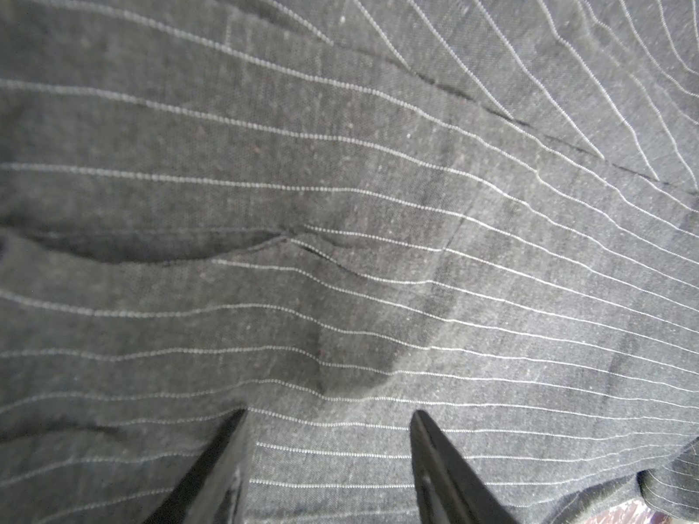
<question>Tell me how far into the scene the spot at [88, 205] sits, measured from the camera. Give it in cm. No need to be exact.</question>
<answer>about 6 cm</answer>
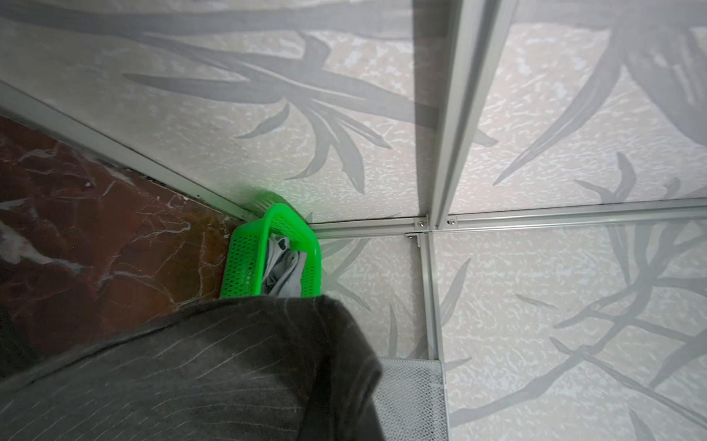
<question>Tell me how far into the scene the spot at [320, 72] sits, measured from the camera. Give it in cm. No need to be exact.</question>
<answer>about 24 cm</answer>
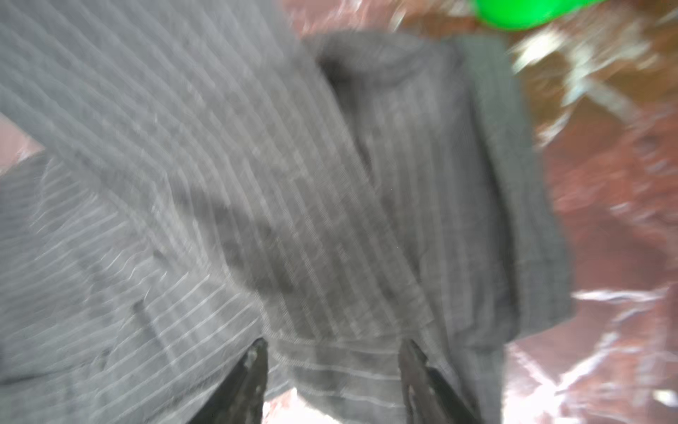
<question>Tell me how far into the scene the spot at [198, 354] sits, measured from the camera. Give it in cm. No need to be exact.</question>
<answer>about 19 cm</answer>
